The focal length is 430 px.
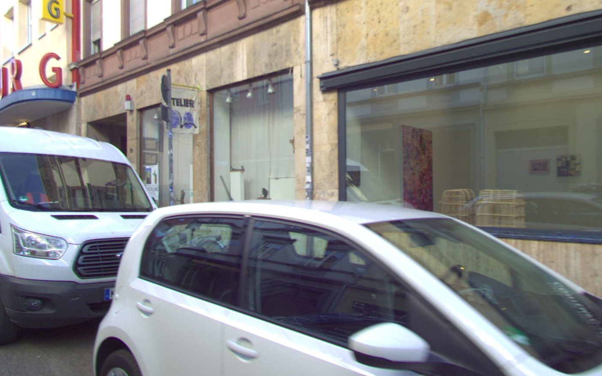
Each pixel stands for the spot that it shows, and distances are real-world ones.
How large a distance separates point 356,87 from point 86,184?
427 cm

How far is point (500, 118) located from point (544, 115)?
90 centimetres

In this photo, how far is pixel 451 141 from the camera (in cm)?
1044

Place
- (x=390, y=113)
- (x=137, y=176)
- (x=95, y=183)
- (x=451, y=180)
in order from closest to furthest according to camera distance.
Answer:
(x=137, y=176) < (x=95, y=183) < (x=390, y=113) < (x=451, y=180)

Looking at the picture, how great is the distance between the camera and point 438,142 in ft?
32.4

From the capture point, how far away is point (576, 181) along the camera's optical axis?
913 cm

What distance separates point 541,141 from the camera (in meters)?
9.57

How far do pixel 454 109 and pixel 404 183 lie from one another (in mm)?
3277

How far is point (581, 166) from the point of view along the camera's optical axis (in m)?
9.04

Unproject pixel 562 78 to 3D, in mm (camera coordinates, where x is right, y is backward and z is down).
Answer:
(5621, -9310, -2302)

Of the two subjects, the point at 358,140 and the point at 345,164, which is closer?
the point at 345,164

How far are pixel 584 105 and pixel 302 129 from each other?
20.4 ft

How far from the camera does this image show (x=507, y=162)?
10013 mm

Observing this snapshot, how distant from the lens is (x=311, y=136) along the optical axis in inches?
276

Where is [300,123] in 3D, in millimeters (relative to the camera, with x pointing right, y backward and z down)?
(-6, -8230, -1204)

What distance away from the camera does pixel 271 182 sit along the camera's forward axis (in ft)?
28.6

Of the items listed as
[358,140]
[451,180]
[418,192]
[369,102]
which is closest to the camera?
[358,140]

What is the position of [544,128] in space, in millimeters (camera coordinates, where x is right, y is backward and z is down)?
(5352, -9512, -1275)

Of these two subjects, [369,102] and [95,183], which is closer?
[95,183]

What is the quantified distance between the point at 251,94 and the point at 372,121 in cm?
241

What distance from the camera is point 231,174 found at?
31.3ft

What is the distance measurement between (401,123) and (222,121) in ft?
12.4
